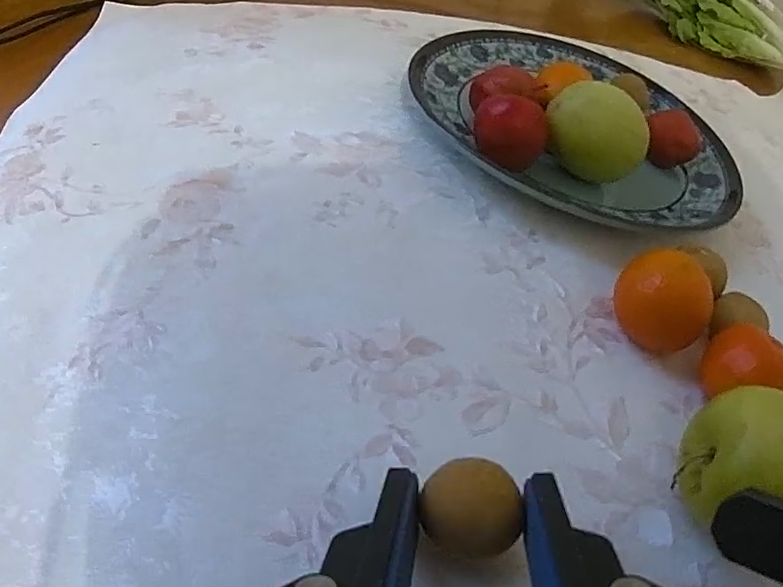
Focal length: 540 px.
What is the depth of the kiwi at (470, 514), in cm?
11.9
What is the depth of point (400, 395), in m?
0.152
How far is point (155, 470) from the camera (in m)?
0.121
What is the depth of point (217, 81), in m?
0.226
